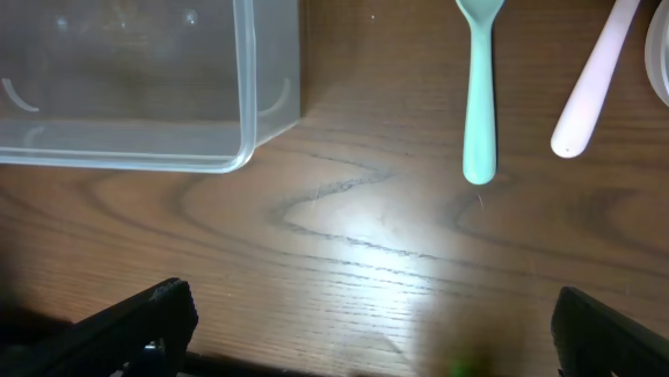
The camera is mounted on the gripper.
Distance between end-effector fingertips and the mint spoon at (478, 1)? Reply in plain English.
Roughly 0.206 meters.

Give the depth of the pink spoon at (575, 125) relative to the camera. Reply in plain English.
The pink spoon at (575, 125) sits about 0.238 meters away.

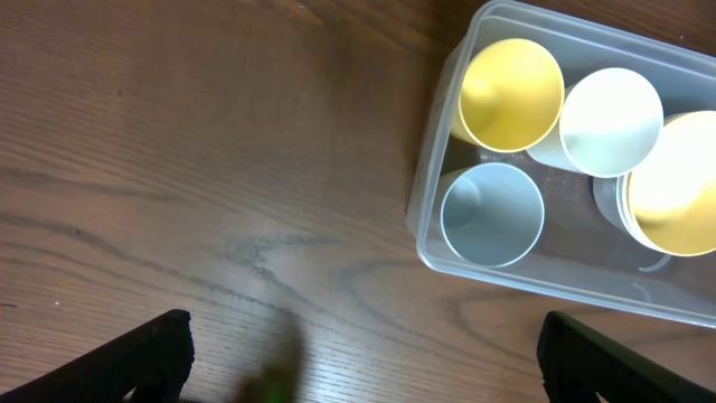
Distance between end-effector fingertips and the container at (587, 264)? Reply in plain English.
Roughly 0.355 meters.

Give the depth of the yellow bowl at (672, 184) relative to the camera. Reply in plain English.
The yellow bowl at (672, 184) sits about 0.334 meters away.

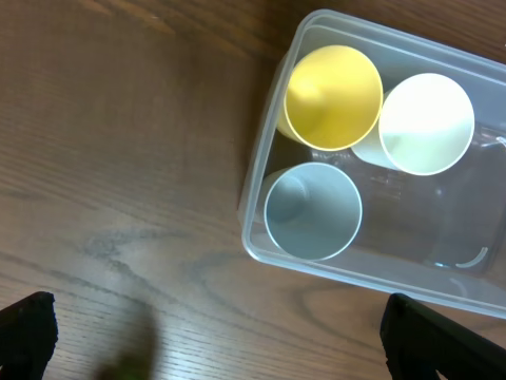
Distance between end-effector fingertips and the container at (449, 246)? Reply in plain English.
Roughly 0.376 meters.

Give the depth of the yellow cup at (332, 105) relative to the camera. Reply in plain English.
The yellow cup at (332, 105) sits about 0.327 meters away.

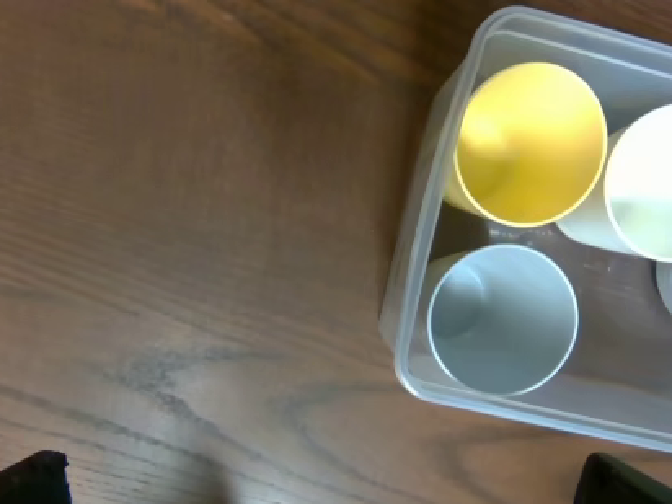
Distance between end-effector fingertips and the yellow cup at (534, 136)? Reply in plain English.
Roughly 0.265 meters.

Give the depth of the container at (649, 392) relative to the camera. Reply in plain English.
The container at (649, 392) sits about 0.365 meters away.

